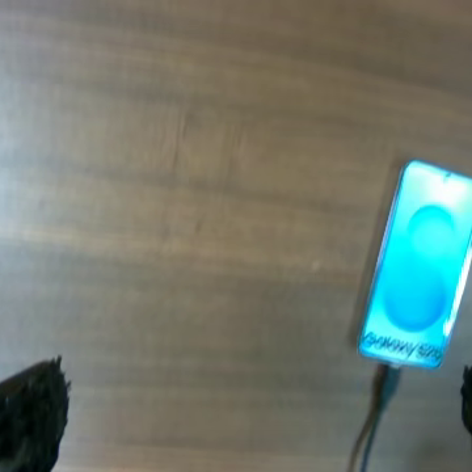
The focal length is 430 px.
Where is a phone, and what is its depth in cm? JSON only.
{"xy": [422, 264], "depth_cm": 31.5}
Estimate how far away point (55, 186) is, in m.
0.264
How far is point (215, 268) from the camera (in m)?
0.288
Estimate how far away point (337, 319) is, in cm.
31.0
